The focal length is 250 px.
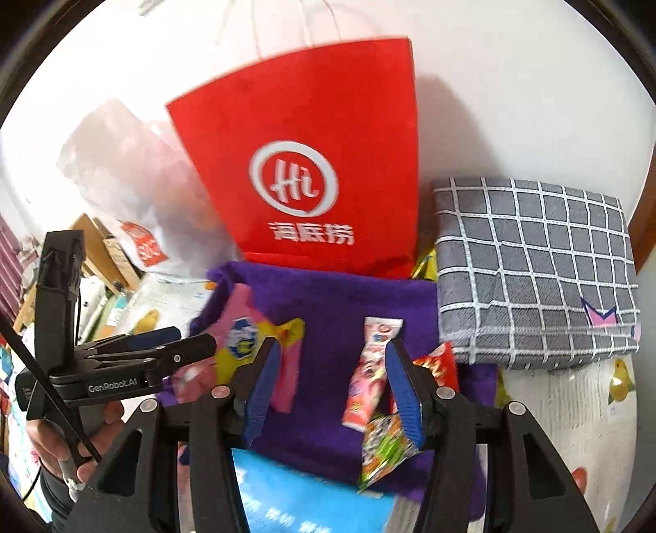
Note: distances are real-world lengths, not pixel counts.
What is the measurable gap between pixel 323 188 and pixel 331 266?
0.108 m

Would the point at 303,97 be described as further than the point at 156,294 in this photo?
No

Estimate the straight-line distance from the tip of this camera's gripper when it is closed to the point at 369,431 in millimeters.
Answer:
106

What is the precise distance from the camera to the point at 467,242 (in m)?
0.248

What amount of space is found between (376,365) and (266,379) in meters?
0.164

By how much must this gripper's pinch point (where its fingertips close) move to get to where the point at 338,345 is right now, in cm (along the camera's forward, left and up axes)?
(14.3, -0.5, -3.7)

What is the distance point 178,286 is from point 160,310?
55 mm

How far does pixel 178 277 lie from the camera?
0.382m

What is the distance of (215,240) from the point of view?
12.95 inches

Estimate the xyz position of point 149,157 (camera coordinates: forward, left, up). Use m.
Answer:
(0.226, 0.228, 0.151)

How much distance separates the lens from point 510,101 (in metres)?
0.181

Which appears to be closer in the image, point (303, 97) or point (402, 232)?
point (303, 97)

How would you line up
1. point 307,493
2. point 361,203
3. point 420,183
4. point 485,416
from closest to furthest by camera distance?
point 485,416
point 307,493
point 361,203
point 420,183

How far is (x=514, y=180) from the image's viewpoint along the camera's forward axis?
0.820 ft

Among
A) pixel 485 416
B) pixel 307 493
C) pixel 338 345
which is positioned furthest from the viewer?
pixel 338 345

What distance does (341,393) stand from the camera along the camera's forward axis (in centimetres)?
23.9

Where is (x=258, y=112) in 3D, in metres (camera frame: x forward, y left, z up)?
(0.166, 0.060, 0.134)

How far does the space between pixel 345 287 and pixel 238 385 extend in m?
0.224

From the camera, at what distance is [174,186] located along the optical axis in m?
0.263

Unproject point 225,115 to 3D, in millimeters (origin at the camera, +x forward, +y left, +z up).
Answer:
(171, 93, 141)

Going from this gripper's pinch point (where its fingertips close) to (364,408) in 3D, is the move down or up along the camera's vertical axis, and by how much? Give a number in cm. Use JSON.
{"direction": "down", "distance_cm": 7.7}

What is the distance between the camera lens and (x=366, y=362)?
0.772 ft

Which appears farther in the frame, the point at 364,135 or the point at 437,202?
the point at 437,202

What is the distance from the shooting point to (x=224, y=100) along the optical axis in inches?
6.24

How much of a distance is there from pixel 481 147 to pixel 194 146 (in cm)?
32.7

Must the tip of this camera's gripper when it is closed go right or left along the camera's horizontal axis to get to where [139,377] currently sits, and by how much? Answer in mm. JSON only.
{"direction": "left", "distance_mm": 111}

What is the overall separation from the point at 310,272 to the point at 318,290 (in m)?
0.024
